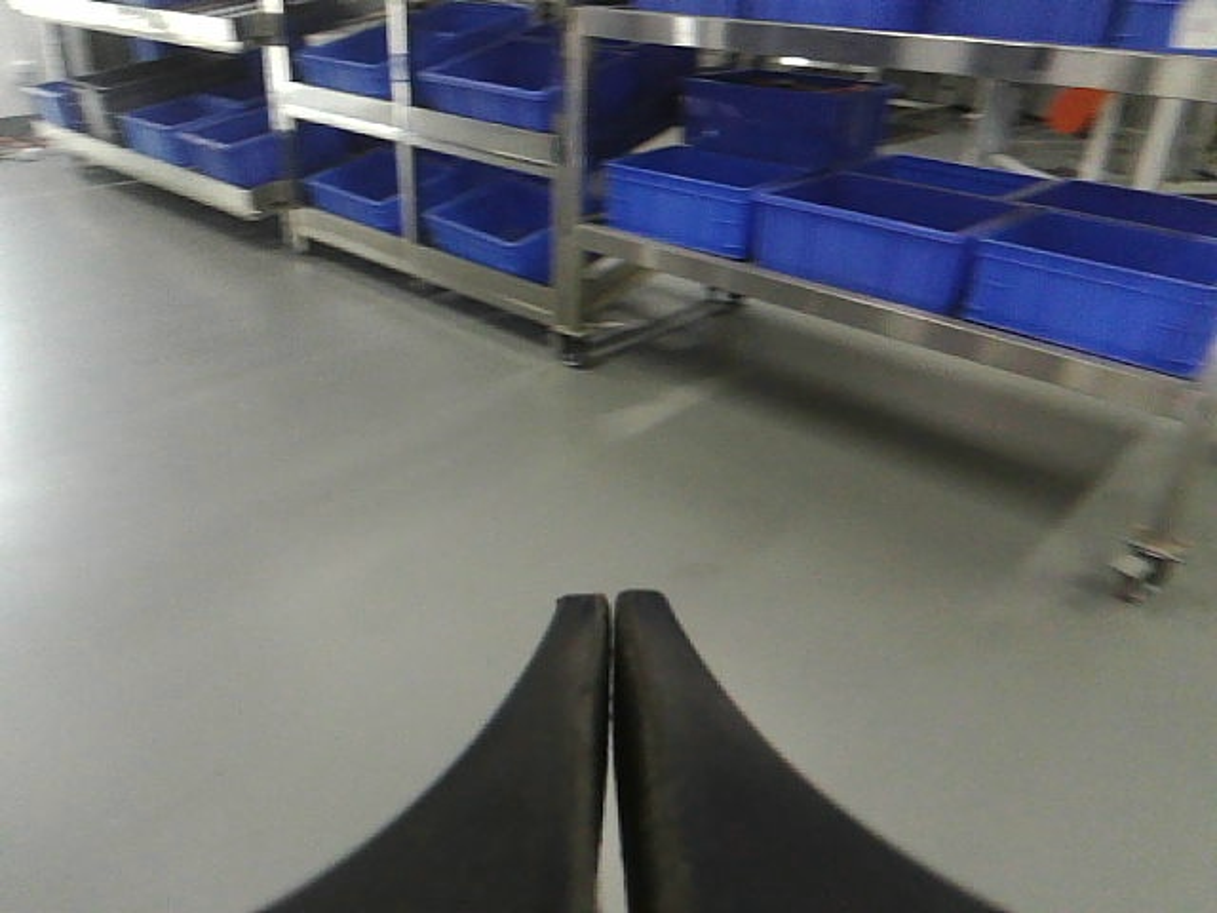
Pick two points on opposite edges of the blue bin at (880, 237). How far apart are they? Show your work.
Actual span ≈ 47.2 cm
Opposite edges: (757, 210), (970, 257)
Span in the image = sqrt((970 - 757)^2 + (257 - 210)^2) = 218 px
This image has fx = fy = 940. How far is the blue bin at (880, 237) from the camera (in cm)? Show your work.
Distance from the camera = focal length * actual span / span in the image = 940 * 47.2 / 218 = 203.5 cm
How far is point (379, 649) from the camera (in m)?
1.496
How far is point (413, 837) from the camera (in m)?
0.067
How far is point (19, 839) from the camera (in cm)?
116.1
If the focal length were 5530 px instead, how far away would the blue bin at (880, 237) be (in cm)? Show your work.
Distance from the camera = focal length * actual span / span in the image = 5530 * 47.2 / 218 = 1197.3 cm
